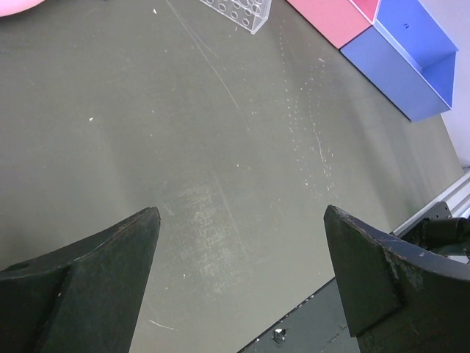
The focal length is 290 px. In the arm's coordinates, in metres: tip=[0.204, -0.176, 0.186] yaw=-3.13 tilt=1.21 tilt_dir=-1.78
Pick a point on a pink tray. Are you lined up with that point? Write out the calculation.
Pink tray: at (340, 20)
Spot straight below the gripper: (160, 236)
Error right in the image: about 0.243 m
Error up in the image: about 0.342 m
Image right, in the arm's axes = (cos(yaw), sin(yaw)) = (cos(-3.13), sin(-3.13)) = (-1.000, -0.012)
Image up, in the arm's axes = (-sin(yaw), cos(yaw)) = (0.012, -1.000)
Move = error right * image right + error up * image up = 0.243 * (-1.000, -0.012) + 0.342 * (0.012, -1.000) = (-0.239, -0.345) m
Goal = tip + move = (0.204, -0.176) + (-0.239, -0.345) = (-0.035, -0.521) m
Length of the move = sqrt((-0.239)^2 + (-0.345)^2) = 0.420 m
Lined up (within 0.02 m)? 0.420 >= 0.02, so no
